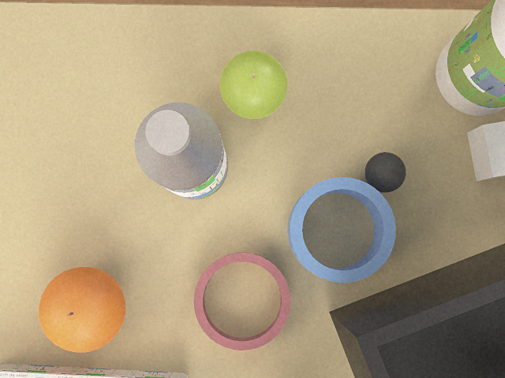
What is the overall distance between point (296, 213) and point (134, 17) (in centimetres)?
26.5

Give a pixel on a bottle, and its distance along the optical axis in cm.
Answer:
[182,150], 45.6 cm

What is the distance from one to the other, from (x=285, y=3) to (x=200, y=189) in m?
0.905

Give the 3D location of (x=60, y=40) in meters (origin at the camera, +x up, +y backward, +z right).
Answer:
(0.153, -0.671, -0.197)

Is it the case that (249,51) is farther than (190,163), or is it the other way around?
(249,51)

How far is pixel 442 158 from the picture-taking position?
66.2cm

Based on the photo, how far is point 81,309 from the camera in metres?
0.578

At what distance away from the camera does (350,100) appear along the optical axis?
66.6 cm

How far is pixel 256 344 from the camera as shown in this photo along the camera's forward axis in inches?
24.55

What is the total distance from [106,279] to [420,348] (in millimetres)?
312

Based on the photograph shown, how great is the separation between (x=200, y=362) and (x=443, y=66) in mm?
378

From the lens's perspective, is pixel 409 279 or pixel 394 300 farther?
pixel 409 279

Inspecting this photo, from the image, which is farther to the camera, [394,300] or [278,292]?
[278,292]

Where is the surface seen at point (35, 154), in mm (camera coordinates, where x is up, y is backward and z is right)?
(35, -661, -220)

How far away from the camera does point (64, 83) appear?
0.667m

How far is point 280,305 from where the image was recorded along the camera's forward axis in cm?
64.2

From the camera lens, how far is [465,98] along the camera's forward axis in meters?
0.626

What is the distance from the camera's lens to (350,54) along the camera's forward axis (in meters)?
0.670
